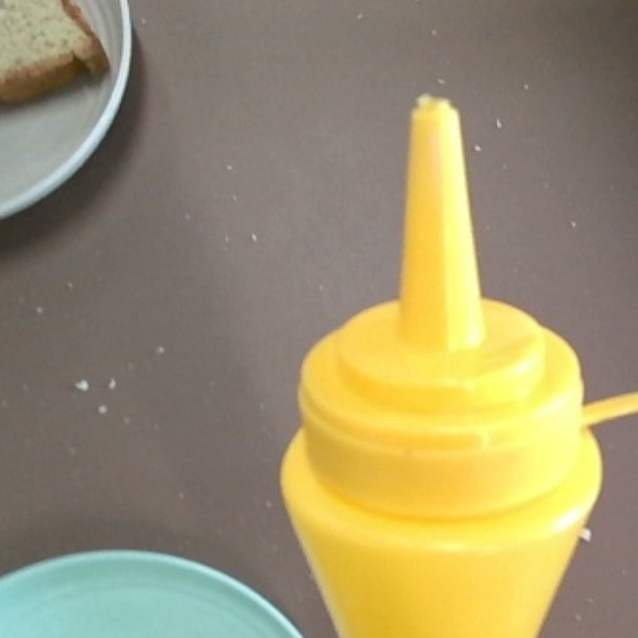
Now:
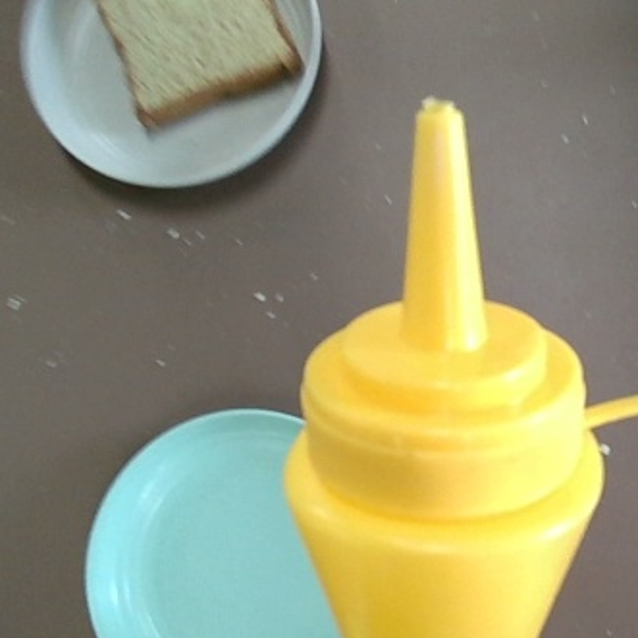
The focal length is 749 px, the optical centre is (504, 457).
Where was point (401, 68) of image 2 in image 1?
[249, 63]
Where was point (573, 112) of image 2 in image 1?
[482, 114]
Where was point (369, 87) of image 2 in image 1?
[207, 89]
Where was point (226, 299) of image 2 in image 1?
[28, 394]
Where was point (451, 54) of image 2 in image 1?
[315, 45]
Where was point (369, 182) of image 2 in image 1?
[223, 215]
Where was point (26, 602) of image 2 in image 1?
out of view
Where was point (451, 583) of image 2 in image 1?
moved
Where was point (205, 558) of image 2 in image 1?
out of view
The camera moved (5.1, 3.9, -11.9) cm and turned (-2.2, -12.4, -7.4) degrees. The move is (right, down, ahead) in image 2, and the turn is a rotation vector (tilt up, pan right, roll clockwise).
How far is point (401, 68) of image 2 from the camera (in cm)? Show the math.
In image 1: (249, 63)
Lens distortion: small
Corrected for the turn = (249, 63) rotated by (2.2, 12.4, 7.4) degrees = (469, 24)
Parallax in x = 469 − 401 = 68 px
Pixels from centre = 469 − 504 = -35 px
Depth = (focal length × move right − pixels from centre × move ahead) ÷ parallax = (749 × 5.1 − (-35) × (-11.9)) ÷ 68 = (3819.9 − 416.5) ÷ 68 = 3403.4 ÷ 68 = 50.1 cm
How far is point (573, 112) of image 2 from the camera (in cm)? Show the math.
In image 1: (482, 114)
Lens distortion: small
Corrected for the turn = (482, 114) rotated by (2.2, 12.4, 7.4) degrees = (695, 81)
Parallax in x = 695 − 573 = 122 px
Pixels from centre = 695 − 504 = 191 px
Depth = (focal length × move right − pixels from centre × move ahead) ÷ parallax = (749 × 5.1 − 191 × (-11.9)) ÷ 122 = (3819.9 − (-2272.9)) ÷ 122 = 6092.8 ÷ 122 = 49.9 cm
